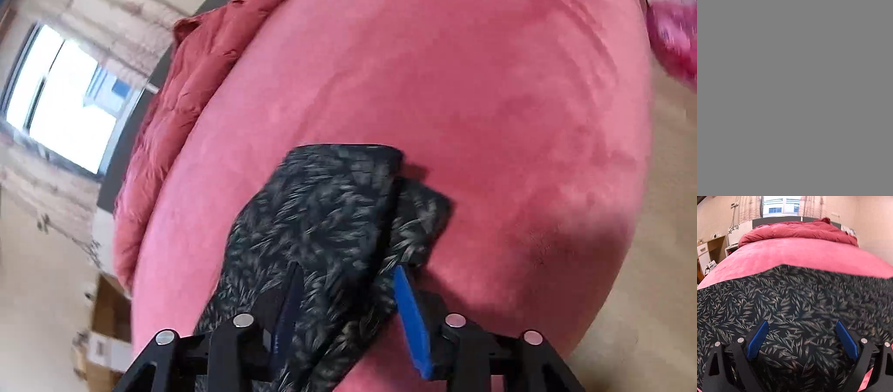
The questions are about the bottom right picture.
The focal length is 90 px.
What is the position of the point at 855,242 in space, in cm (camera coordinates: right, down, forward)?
(92.7, -83.5, 107.2)

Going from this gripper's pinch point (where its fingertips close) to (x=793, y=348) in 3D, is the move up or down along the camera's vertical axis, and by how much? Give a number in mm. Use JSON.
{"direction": "down", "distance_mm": 28}

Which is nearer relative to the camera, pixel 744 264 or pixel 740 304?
pixel 740 304

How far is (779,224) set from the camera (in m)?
0.996

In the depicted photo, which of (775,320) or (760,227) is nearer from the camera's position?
(775,320)

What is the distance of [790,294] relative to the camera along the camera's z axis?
18.3 cm

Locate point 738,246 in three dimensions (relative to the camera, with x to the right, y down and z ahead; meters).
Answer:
(-0.690, -0.574, 0.871)

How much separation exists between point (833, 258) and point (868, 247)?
6.893 feet

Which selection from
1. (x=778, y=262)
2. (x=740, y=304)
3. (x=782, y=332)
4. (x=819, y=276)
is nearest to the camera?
(x=782, y=332)

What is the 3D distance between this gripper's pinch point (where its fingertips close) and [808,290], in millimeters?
83

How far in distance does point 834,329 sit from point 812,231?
1.198m

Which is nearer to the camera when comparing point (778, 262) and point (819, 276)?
point (819, 276)

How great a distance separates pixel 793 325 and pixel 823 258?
31.8 cm

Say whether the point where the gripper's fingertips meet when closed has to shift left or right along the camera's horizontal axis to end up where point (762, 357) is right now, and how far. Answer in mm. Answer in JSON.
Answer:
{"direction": "left", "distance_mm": 50}

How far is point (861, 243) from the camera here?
5.446 ft

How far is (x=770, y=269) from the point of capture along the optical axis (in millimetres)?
248

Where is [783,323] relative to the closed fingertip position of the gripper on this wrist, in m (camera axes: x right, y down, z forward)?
(-0.027, 0.005, 0.003)

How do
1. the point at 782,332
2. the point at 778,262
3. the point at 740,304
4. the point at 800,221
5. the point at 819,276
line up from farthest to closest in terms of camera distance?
1. the point at 800,221
2. the point at 778,262
3. the point at 819,276
4. the point at 740,304
5. the point at 782,332

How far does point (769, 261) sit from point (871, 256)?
1.030 meters

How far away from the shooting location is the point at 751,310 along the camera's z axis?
14.6 cm

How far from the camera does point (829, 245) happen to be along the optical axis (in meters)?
0.682

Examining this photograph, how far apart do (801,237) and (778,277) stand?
3.213 feet

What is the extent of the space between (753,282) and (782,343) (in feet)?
0.505

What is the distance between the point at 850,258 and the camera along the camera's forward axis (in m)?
0.432

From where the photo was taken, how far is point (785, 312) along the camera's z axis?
15.1 centimetres

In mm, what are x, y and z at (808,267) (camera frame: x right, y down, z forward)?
(39, -75, 255)

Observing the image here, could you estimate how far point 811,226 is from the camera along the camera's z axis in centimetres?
117.3
